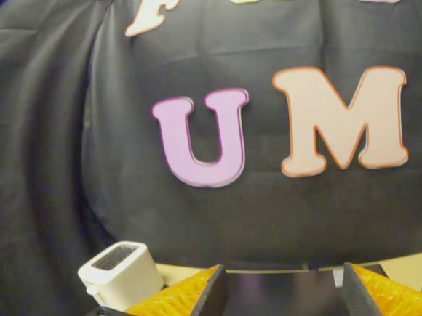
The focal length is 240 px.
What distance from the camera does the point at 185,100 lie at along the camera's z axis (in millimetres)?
667

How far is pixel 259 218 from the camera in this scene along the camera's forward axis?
635mm

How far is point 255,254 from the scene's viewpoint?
0.66m

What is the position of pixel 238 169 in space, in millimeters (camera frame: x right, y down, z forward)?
(73, 35, 636)

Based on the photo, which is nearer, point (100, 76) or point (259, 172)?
point (259, 172)

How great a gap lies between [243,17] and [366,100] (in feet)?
1.44

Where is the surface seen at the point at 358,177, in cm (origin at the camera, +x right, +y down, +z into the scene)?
(37.4, 5.5, 52.2)

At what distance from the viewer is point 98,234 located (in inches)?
33.50

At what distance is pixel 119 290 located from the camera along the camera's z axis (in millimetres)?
414

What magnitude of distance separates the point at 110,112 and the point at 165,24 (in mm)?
375

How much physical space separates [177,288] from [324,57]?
0.62m

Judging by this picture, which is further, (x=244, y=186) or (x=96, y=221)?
(x=96, y=221)

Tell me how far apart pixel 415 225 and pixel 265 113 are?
1.903 feet

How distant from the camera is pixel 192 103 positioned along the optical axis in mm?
660

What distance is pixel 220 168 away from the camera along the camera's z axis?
25.84 inches

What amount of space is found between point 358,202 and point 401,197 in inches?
5.18

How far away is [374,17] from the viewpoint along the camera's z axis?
1.443 feet

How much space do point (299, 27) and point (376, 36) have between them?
214mm

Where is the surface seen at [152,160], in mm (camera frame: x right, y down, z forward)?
(-188, 5, 735)

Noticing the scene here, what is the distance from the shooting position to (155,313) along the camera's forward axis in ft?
0.27

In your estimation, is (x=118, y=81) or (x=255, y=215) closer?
(x=255, y=215)
